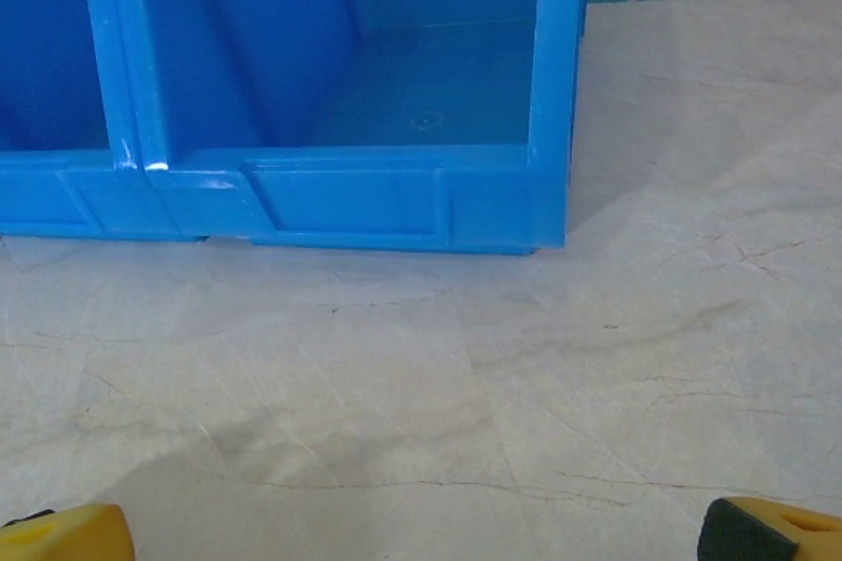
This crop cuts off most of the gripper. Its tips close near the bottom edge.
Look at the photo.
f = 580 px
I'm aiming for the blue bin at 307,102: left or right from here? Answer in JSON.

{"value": "left"}

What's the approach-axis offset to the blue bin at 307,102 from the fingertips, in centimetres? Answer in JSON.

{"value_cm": 25.1}

